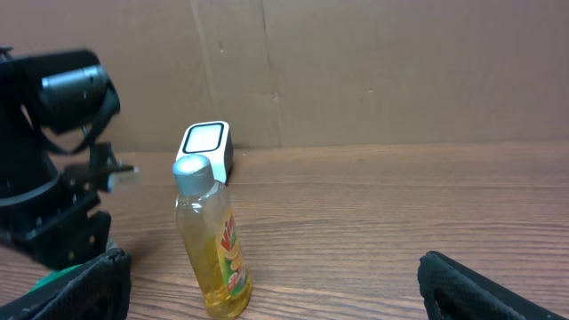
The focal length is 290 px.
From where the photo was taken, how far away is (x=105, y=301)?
8.1 centimetres

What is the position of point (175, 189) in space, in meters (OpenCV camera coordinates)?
(-0.199, 0.059, 0.538)

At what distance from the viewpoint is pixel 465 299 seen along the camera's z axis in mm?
72

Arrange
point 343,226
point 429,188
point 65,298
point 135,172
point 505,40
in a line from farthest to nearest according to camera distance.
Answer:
point 505,40 → point 429,188 → point 343,226 → point 135,172 → point 65,298

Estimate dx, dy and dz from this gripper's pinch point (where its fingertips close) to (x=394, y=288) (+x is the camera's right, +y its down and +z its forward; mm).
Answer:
(114, 97, 196)

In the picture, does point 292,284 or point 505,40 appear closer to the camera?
point 292,284

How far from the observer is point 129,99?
2.286 feet

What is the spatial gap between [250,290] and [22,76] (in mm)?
281

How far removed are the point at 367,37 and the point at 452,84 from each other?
0.586 ft

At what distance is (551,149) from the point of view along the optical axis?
499 mm

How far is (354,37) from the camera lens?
1.739 ft

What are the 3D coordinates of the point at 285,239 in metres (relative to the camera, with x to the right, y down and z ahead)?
(0.005, 0.106, 0.378)

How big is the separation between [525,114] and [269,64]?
487 millimetres

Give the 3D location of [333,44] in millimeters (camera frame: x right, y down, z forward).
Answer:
(98, -216, 542)

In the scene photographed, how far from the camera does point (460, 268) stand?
0.077m

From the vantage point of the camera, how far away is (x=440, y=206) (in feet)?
1.302

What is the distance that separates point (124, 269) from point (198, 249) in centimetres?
16.2

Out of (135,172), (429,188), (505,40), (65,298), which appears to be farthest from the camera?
(505,40)

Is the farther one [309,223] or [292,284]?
[309,223]

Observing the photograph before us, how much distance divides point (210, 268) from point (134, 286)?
14.6cm

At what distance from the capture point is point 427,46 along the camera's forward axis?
1.673ft

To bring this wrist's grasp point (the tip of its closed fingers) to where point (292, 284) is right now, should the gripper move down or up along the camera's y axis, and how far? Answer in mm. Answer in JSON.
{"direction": "down", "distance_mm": 102}

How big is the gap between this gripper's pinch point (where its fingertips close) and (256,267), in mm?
265

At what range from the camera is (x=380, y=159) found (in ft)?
1.780

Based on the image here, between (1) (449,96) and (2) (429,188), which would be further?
(1) (449,96)

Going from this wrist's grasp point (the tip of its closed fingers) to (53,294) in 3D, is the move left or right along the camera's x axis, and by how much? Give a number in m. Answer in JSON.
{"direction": "left", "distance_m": 0.051}

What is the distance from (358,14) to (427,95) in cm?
19.8
